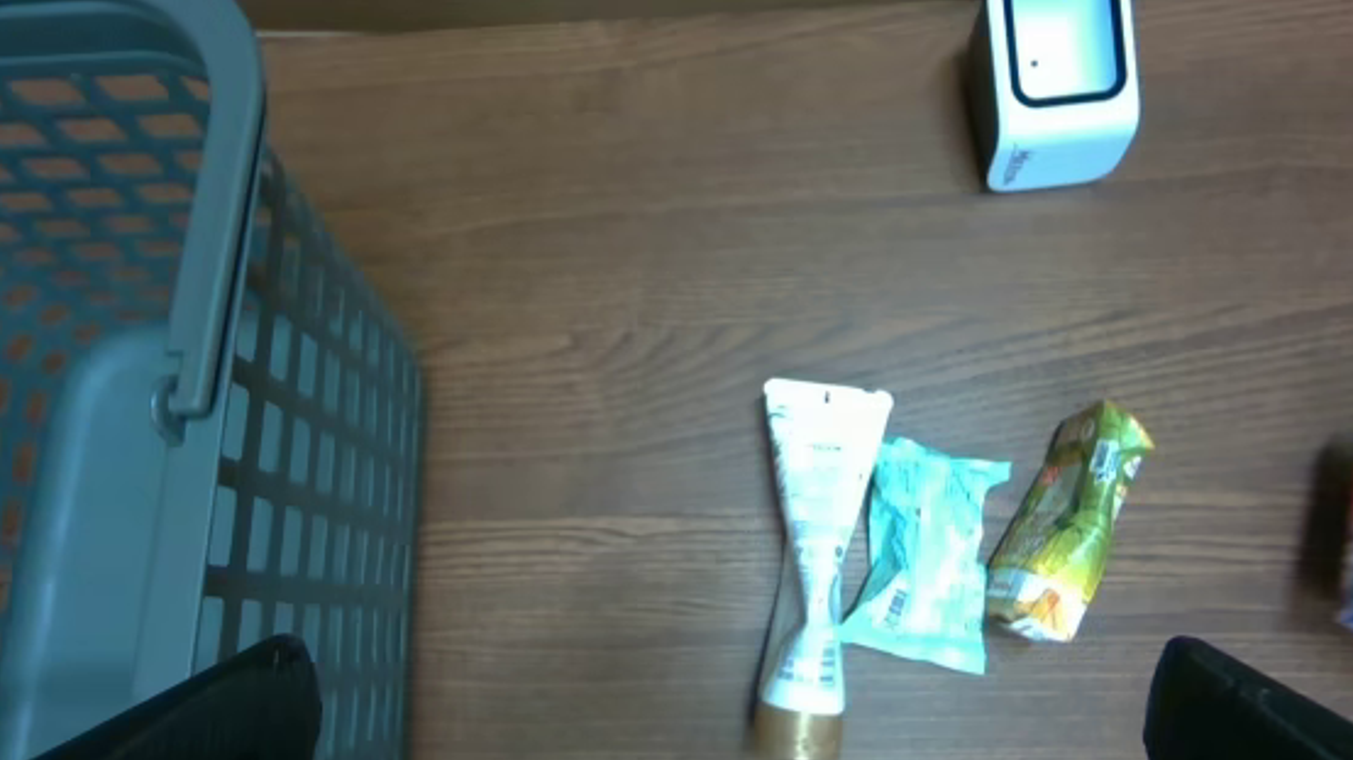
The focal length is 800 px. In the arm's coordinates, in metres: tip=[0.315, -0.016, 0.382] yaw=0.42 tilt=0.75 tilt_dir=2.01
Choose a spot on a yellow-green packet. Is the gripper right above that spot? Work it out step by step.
Yellow-green packet: pixel (1053, 548)
Going straight down, the gripper lands at: (726, 652)
Gap right in the picture ≈ 0.176 m
Gap up in the picture ≈ 0.055 m
Picture right, in the arm's axes = (cos(yaw), sin(yaw)) = (cos(0.42), sin(0.42)) = (0.913, 0.408)
Picture up, in the arm's axes = (-sin(yaw), cos(yaw)) = (-0.408, 0.913)
Move = gap right * picture right + gap up * picture up = 0.176 * (0.913, 0.408) + 0.055 * (-0.408, 0.913) = (0.138, 0.122) m
New position = tip + move = (0.315, -0.016) + (0.138, 0.122) = (0.453, 0.106) m
Distance to move = sqrt(0.138^2 + 0.122^2) = 0.184 m
Lined up (within 0.02 m)? 0.184 >= 0.02, so no
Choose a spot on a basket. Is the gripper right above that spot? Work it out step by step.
Basket: pixel (181, 384)
Going straight down, the gripper lands at: (726, 652)
Gap right in the picture ≈ -0.156 m
Gap up in the picture ≈ 0.073 m
Picture right, in the arm's axes = (cos(yaw), sin(yaw)) = (cos(0.42), sin(0.42)) = (0.913, 0.408)
Picture up, in the arm's axes = (-sin(yaw), cos(yaw)) = (-0.408, 0.913)
Move = gap right * picture right + gap up * picture up = -0.156 * (0.913, 0.408) + 0.073 * (-0.408, 0.913) = (-0.172, 0.003) m
New position = tip + move = (0.315, -0.016) + (-0.172, 0.003) = (0.143, -0.013) m
Distance to move = sqrt((-0.172)^2 + 0.003^2) = 0.172 m
Lined up (within 0.02 m)? 0.172 >= 0.02, so no
